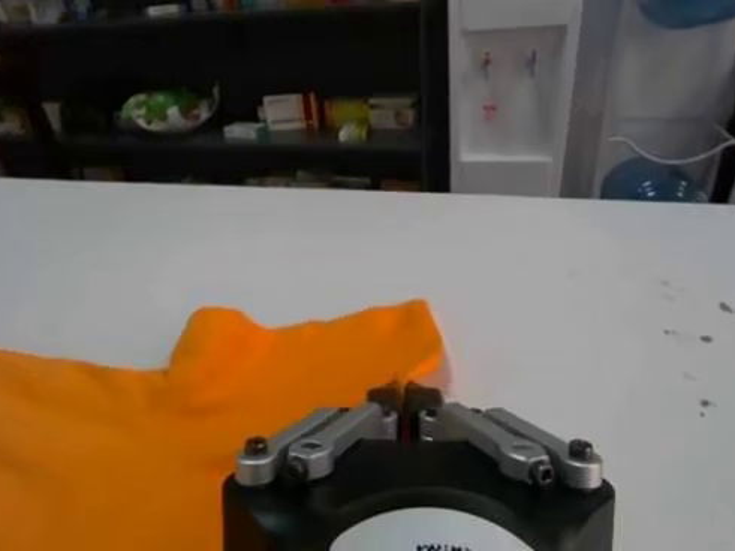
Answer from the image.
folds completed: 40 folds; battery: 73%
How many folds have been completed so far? 40 folds have been completed.
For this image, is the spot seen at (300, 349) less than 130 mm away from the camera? No.
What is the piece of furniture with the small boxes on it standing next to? The dark shelving unit stands next to a white water dispenser.
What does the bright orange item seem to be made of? It seems to be made of soft fabric.
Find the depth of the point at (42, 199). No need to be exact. 492 mm.
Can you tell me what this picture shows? A robot gripper is at an orange cloth on a white table, with dark shelves and a water dispenser in the background.
